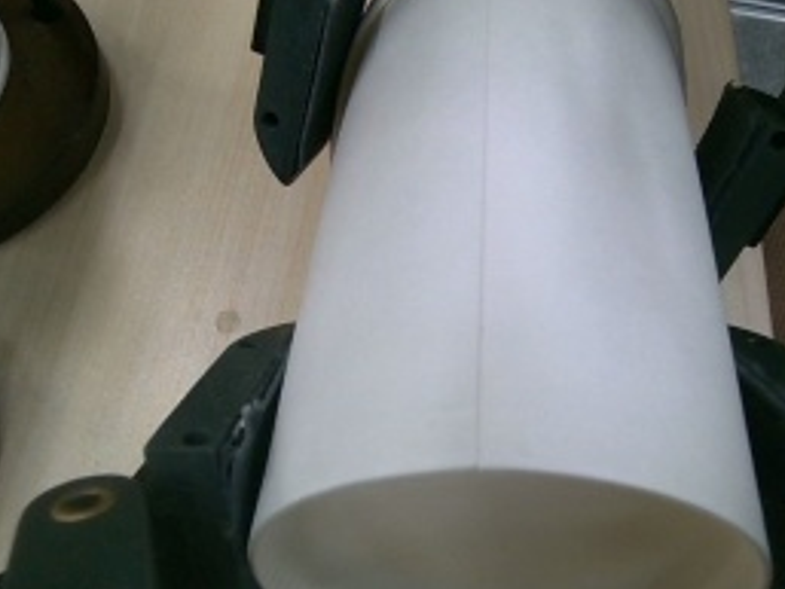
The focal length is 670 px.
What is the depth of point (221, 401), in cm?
7.5
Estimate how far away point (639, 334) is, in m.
0.06
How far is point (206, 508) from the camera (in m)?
0.07
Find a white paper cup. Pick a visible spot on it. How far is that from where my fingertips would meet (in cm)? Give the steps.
Where the fingertips would meet: pixel (491, 371), depth ≈ 11.4 cm
White paper cup: pixel (520, 456), depth ≈ 5.1 cm
Ahead = object depth - fingertip depth = 5.1 - 11.4 = -6.3 cm
Right of the fingertips ≈ -0.3 cm
Down from the fingertips ≈ 0.3 cm
Distance = √(ahead² + right² + down²) = √((-6.3)² + (-0.3)² + 0.3²) = 6.3 cm
